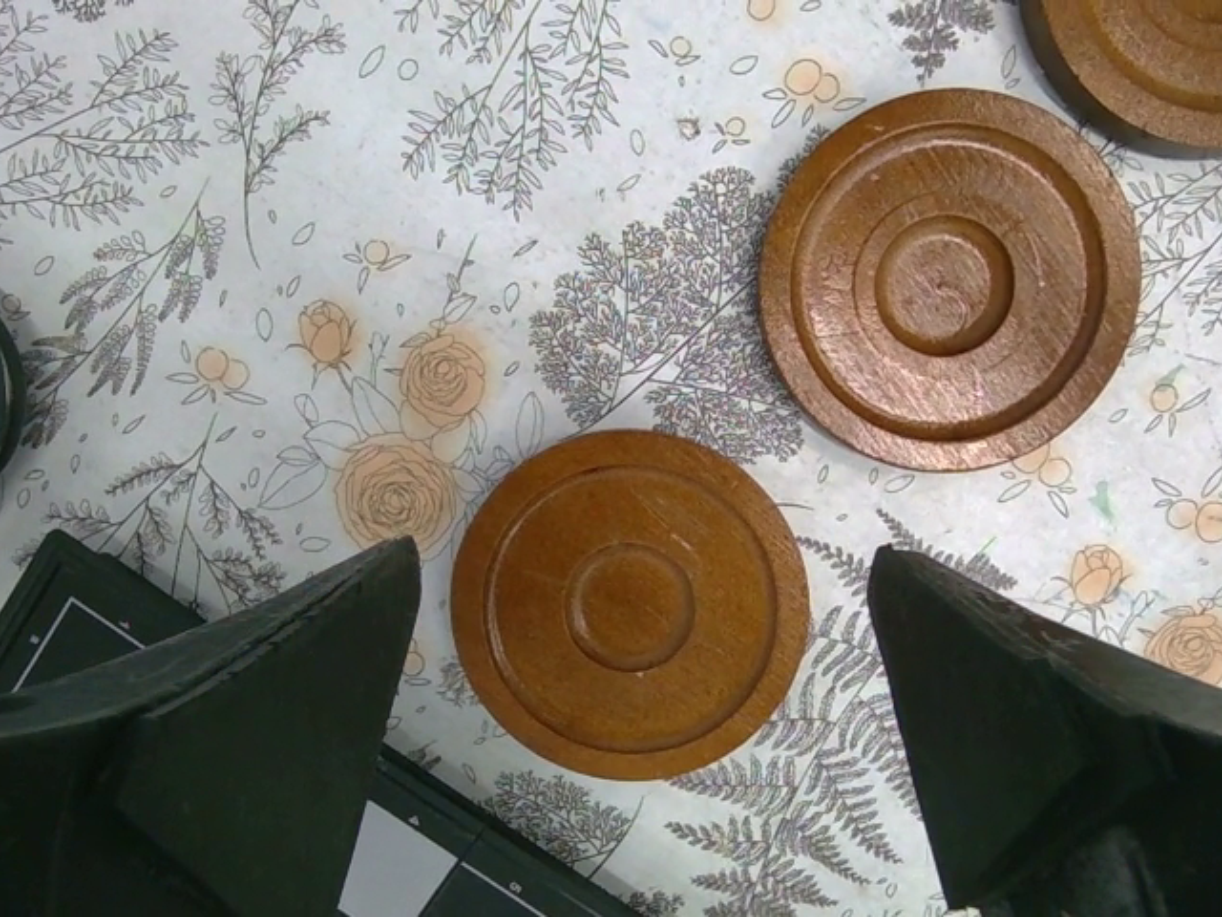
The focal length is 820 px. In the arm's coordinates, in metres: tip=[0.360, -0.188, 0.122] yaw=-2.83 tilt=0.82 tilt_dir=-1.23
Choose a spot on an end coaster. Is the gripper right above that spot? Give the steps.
End coaster: pixel (631, 583)
Going straight down, the gripper lands at: (660, 510)
Gap right in the picture ≈ -0.009 m
Gap up in the picture ≈ -0.022 m
Picture right, in the arm's axes = (cos(yaw), sin(yaw)) = (cos(-2.83), sin(-2.83)) = (-0.952, -0.307)
Picture up, in the arm's axes = (-sin(yaw), cos(yaw)) = (0.307, -0.952)
Move = gap right × picture right + gap up × picture up = -0.009 × (-0.952, -0.307) + (-0.022) × (0.307, -0.952) = (0.002, 0.024) m
Target = tip + move = (0.360, -0.188) + (0.002, 0.024) = (0.362, -0.164) m
Distance to move = √(0.002² + 0.024²) = 0.024 m
Lined up (within 0.02 m)? 0.024 ≥ 0.02, so no
